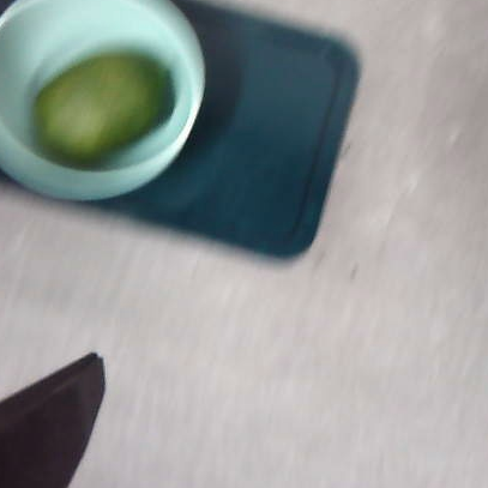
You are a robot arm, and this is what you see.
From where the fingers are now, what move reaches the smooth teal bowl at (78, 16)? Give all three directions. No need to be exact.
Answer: 5 inches to the left / 3 inches up / 9 inches forward
